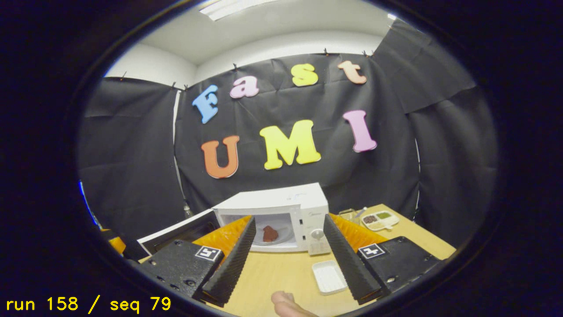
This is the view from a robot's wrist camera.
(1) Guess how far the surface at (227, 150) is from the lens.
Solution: 35.4 inches.
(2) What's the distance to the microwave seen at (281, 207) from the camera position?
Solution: 17.1 inches.
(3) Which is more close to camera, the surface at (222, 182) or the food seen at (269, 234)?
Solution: The food seen at (269, 234).
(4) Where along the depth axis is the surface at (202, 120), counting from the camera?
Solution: 35.0 inches.
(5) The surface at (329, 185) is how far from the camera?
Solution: 33.0 inches.
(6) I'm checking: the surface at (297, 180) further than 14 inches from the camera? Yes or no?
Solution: Yes.
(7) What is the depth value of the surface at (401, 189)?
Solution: 28.3 inches.
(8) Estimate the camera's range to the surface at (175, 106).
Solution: 33.0 inches.
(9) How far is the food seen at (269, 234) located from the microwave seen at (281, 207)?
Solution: 9.1 inches.
